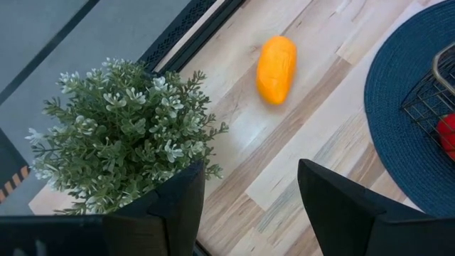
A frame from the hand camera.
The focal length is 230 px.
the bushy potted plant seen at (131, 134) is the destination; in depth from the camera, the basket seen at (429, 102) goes closer
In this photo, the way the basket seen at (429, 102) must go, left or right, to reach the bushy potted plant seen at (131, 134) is left.
